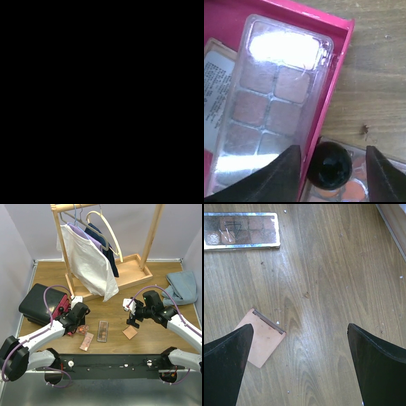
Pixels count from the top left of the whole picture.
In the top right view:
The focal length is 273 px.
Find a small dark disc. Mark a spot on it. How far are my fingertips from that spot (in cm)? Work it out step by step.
Where the fingertips would meet: pixel (333, 152), depth: about 14.9 cm
Small dark disc: pixel (331, 165), depth: about 16.4 cm
Forward = object depth - fingertip depth = 16.4 - 14.9 = 1.5 cm
Right of the fingertips: about -0.2 cm
Down from the fingertips: about 1.0 cm
Total distance = sqrt(forward^2 + right^2 + down^2) = sqrt(1.5^2 + (-0.2)^2 + 1.0^2) = 1.8 cm
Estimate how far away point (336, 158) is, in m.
0.165
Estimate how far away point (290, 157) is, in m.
0.124
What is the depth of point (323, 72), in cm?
16.5
